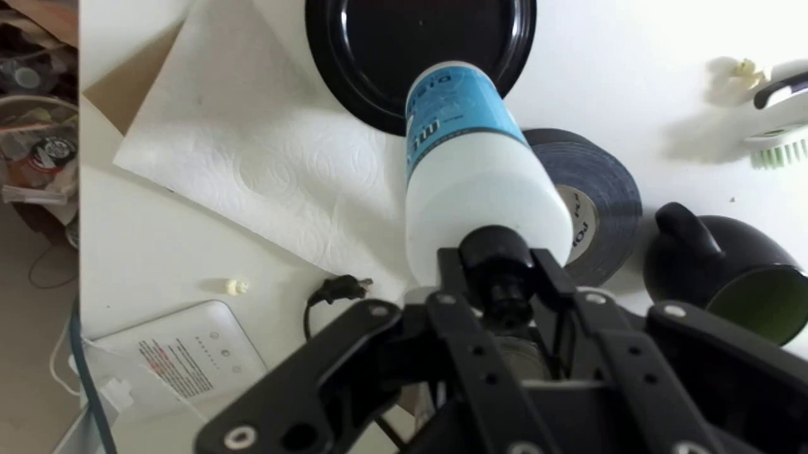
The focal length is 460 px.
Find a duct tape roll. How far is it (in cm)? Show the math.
Position in the image: (593, 180)
Endpoints: (572, 133), (614, 272)
Apparent span = √((614 - 572)² + (272 - 133)²) = 145 px
Real span ≈ 12.9 cm
Distance = focal length × real span / apparent span = 460 × 12.9 / 145 = 40.9 cm
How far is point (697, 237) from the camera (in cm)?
35.5
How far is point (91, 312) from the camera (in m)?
0.474
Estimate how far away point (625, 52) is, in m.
0.379
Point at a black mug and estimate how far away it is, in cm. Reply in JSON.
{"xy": [716, 267], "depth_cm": 35.2}
